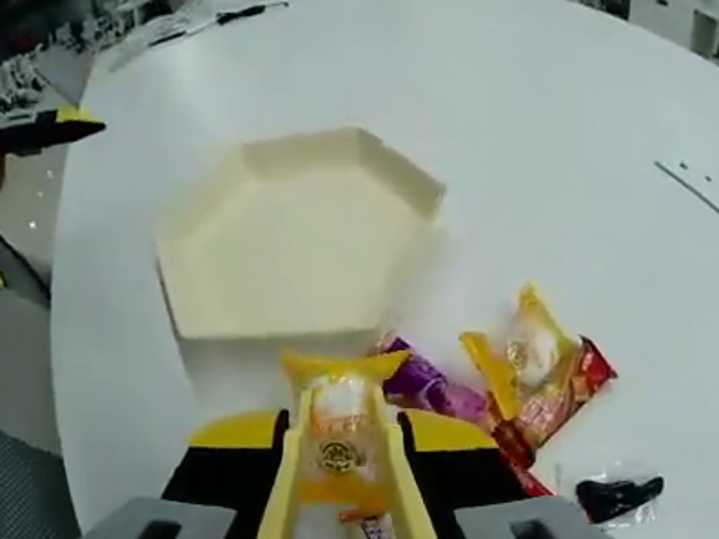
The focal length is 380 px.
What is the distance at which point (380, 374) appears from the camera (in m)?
0.147

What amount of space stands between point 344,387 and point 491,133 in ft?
1.024

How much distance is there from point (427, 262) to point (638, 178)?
0.233 metres

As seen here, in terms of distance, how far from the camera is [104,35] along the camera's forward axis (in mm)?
4126

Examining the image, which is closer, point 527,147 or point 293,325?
point 293,325

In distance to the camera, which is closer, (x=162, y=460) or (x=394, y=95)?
(x=162, y=460)

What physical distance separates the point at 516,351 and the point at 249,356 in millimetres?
159

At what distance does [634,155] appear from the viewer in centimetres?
30.9

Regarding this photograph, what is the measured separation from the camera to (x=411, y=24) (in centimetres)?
60.9

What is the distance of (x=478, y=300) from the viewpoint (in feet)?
0.784

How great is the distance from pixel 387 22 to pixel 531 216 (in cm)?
56.3

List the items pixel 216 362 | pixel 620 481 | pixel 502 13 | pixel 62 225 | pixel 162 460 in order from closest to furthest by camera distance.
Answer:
pixel 620 481, pixel 162 460, pixel 216 362, pixel 62 225, pixel 502 13

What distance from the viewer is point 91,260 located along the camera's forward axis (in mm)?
312

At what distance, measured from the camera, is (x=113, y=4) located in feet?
12.846

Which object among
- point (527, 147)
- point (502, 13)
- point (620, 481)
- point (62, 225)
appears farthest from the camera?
point (502, 13)

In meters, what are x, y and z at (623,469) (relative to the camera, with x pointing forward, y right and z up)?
(0.154, 0.147, -0.114)

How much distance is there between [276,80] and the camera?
0.499 metres

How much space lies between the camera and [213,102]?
0.487 m

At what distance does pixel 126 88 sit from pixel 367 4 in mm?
586

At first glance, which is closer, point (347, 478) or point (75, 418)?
point (347, 478)

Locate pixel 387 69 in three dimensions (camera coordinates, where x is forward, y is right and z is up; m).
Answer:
(0.472, 0.040, 0.271)

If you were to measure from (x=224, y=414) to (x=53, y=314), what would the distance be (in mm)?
217

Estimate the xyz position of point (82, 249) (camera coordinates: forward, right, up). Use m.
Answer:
(0.325, -0.288, 0.016)
